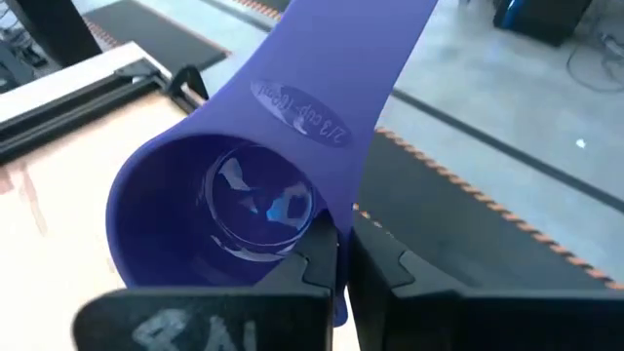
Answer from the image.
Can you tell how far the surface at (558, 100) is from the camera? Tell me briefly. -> Estimated at 175 cm.
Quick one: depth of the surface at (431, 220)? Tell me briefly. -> Somewhere near 125 cm.
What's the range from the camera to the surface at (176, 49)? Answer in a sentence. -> The camera is 222 cm from the surface at (176, 49).
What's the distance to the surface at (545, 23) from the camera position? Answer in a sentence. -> It's about 204 cm away.
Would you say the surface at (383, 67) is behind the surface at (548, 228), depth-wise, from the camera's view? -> no
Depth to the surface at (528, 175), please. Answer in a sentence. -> Its depth is about 144 cm.
